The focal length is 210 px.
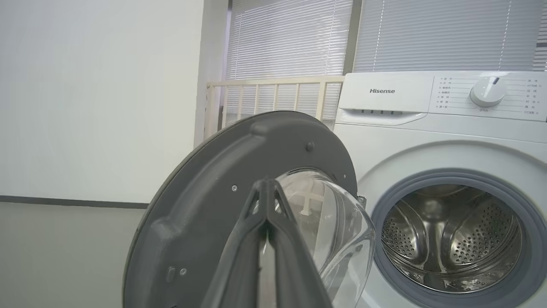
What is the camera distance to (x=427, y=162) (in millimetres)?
465

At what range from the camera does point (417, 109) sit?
457 mm

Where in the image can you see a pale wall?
(98,99)

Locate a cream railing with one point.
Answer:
[273,81]

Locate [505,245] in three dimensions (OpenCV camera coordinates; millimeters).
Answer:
(739, 254, 632)

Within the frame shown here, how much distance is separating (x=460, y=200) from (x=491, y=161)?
15.19 inches

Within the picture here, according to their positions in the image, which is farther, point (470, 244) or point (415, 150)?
point (470, 244)

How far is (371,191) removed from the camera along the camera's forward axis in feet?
1.75

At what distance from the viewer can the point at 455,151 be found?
43.6 cm

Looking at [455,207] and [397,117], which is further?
[455,207]

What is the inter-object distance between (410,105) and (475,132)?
0.13 meters

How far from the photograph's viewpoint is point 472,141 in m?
0.41

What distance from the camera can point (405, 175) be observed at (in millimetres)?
491

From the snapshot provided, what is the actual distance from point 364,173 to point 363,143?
75 millimetres

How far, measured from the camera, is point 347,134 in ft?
1.77

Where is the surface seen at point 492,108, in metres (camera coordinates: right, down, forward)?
(0.429, -0.116, 0.392)

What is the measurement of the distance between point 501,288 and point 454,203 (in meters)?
0.35

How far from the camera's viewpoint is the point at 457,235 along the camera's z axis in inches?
28.33
